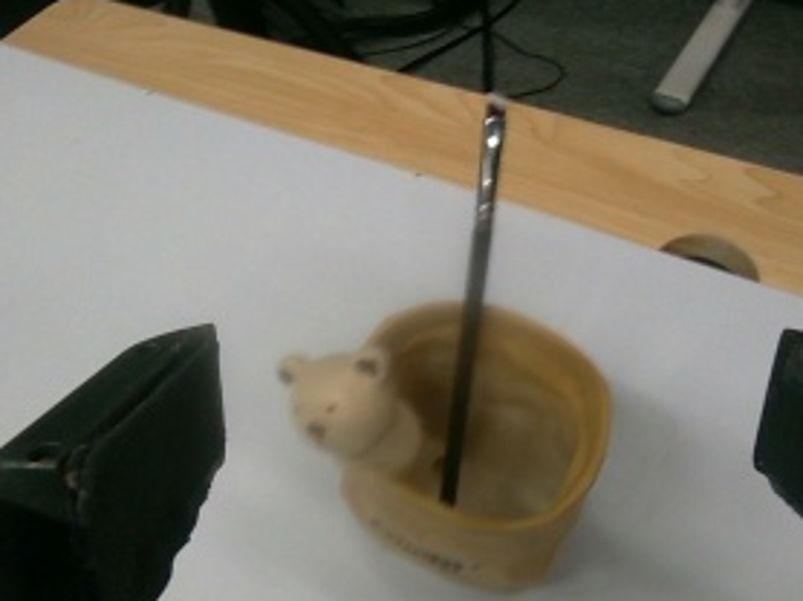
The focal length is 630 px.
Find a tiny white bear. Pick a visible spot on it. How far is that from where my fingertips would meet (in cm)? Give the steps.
Where the fingertips would meet: pixel (476, 377), depth ≈ 11.2 cm
Tiny white bear: pixel (353, 414), depth ≈ 15.0 cm
Forward = object depth − fingertip depth = 15.0 − 11.2 = 3.8 cm
Right of the fingertips ≈ -2.6 cm
Down from the fingertips ≈ 1.2 cm
Distance = √(forward² + right² + down²) = √(3.8² + (-2.6)² + 1.2²) = 4.8 cm
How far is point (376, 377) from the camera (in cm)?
15.1
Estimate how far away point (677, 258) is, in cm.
28.8
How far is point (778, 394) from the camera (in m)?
0.088
